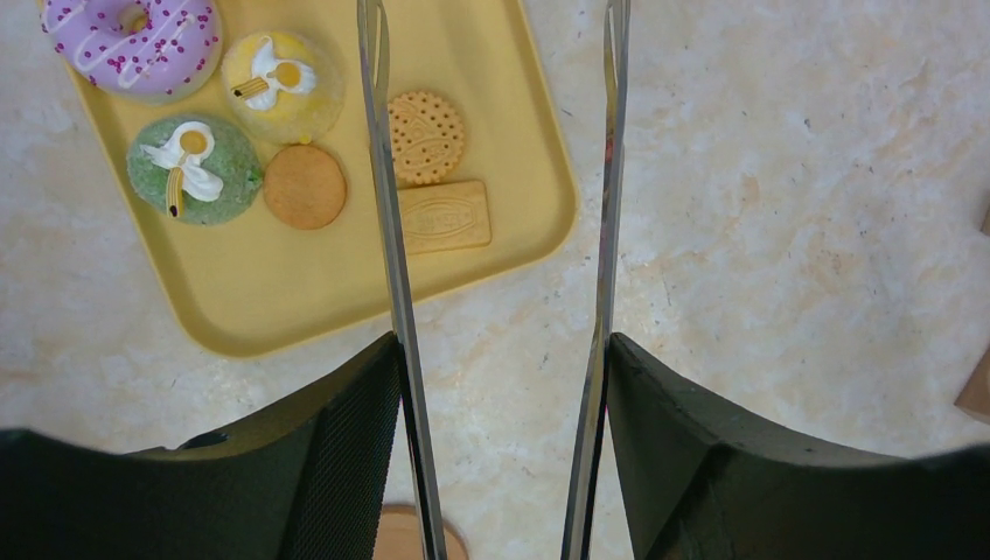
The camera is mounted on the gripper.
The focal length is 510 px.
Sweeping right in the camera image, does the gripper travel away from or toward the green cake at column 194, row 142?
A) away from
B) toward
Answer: A
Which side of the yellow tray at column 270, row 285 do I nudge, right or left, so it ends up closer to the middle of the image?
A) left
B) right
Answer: A
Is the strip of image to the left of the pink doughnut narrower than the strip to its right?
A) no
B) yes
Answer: B
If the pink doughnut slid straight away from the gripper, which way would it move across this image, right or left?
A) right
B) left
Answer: B
